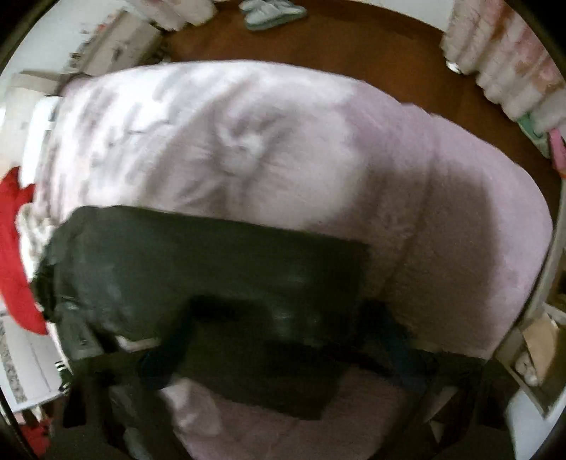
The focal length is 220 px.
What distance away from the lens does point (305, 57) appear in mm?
474

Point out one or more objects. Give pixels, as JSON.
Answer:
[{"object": "pale flowered blanket", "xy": [248, 141]}]
